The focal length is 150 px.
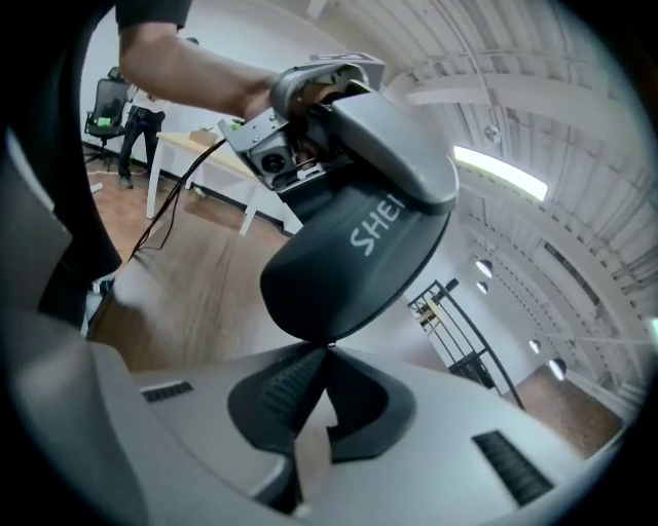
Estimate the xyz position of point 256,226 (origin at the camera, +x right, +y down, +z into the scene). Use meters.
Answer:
(-1.049, -0.492, 2.114)

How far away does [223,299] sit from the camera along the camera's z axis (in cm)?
27.0

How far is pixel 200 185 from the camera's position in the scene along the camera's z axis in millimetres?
1704

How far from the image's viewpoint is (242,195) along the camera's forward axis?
1.957 metres

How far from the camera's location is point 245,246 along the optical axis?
16.79 inches

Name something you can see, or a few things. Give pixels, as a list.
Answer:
- case (361,256)

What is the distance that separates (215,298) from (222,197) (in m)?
2.340

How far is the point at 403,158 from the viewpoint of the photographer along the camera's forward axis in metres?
0.086

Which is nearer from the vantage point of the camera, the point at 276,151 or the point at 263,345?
the point at 276,151

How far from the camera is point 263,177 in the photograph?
5.21 inches

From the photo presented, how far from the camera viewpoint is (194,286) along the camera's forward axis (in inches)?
9.63

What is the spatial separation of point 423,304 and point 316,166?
406.6 centimetres

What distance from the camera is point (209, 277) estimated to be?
279 millimetres

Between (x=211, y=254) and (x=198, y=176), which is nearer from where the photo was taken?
(x=211, y=254)

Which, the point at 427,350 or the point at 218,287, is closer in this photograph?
the point at 218,287

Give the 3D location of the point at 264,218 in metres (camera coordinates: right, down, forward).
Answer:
(-1.025, -0.675, 2.343)

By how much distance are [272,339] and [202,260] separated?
23.7cm

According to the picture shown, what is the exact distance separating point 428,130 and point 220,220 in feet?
11.569
